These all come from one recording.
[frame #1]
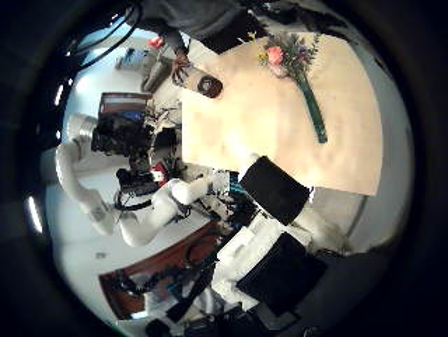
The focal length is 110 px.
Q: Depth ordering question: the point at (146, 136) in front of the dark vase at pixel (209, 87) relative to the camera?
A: Yep.
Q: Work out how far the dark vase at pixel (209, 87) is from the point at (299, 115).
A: 42.5 centimeters.
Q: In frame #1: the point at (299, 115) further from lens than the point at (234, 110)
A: Nope.
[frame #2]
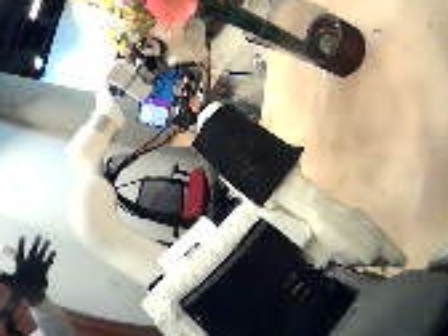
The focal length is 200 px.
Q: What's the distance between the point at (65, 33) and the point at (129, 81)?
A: 422.3 centimeters.
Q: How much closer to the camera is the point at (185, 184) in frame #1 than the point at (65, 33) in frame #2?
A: 206.8 centimeters.
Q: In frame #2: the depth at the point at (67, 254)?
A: 134.8 centimeters.
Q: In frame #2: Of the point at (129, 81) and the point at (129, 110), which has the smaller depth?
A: The point at (129, 81).
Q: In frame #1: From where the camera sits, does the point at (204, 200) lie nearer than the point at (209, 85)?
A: Nope.
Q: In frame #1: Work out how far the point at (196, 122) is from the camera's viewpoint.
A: 69.1 centimeters.
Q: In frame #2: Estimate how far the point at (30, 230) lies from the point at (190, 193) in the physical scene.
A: 160.2 centimeters.
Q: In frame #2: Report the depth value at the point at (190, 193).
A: 214.3 centimeters.
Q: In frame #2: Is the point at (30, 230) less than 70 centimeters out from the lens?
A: Nope.
